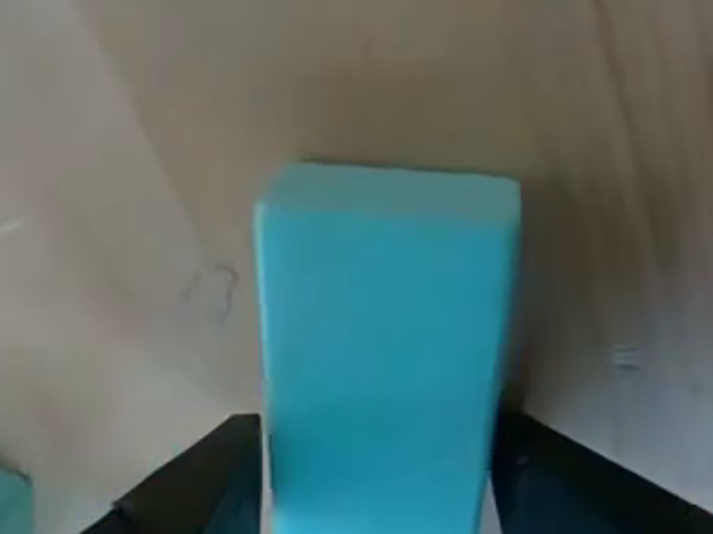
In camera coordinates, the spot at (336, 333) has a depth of 0.085 m.
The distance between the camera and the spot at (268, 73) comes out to 0.088 m.
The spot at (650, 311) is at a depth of 0.092 m.
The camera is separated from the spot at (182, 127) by 0.093 m.
